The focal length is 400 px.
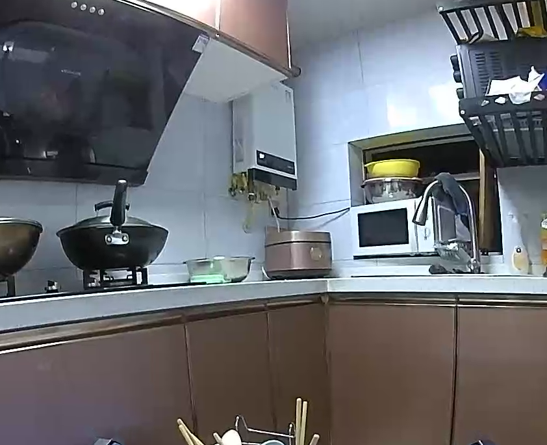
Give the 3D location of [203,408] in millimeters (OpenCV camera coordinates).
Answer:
(-173, 433, 868)

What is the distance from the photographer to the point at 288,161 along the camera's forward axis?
6.562 feet

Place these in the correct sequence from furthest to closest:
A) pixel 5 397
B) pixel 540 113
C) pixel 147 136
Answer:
pixel 147 136 → pixel 540 113 → pixel 5 397

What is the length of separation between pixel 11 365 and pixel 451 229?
5.165 feet

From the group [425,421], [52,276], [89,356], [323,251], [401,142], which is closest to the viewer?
[89,356]

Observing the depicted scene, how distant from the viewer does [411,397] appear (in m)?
1.108

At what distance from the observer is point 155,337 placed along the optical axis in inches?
31.55

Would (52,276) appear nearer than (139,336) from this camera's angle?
No

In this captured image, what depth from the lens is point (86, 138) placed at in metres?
1.183

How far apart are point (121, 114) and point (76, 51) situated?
29.3 centimetres

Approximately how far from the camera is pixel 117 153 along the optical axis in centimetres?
131.4

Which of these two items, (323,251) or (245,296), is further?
(323,251)

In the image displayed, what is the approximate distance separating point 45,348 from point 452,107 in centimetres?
179.4

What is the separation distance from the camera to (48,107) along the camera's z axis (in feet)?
3.190

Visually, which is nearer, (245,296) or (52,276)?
(245,296)

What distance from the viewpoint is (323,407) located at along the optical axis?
1267 millimetres

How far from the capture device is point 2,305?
553 mm

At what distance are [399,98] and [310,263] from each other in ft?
3.050

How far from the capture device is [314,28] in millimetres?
2094

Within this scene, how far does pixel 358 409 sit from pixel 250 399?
44.7 cm

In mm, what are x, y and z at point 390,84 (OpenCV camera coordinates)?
(564, -720, 1883)

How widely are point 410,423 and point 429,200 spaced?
0.837 meters

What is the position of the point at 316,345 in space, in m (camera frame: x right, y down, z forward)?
(0.142, 0.404, 1.268)
